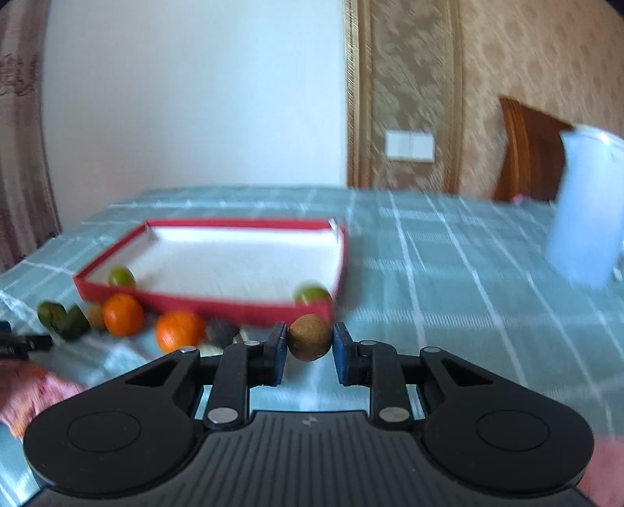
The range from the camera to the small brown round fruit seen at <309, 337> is 12.3 cm.
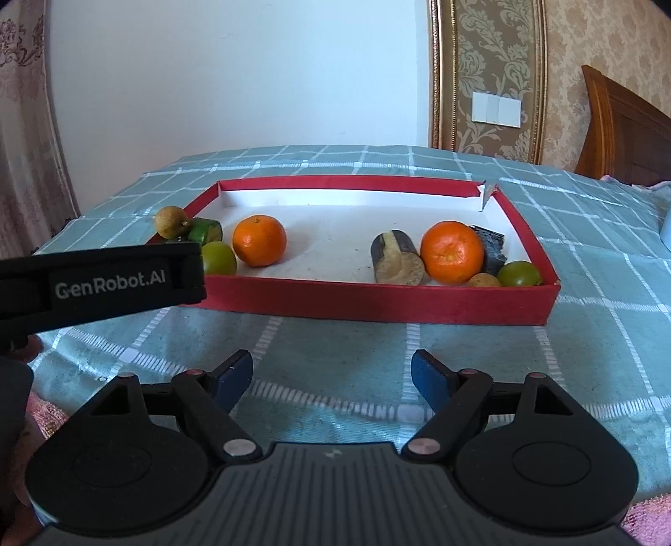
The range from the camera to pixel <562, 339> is 16.9 cm.
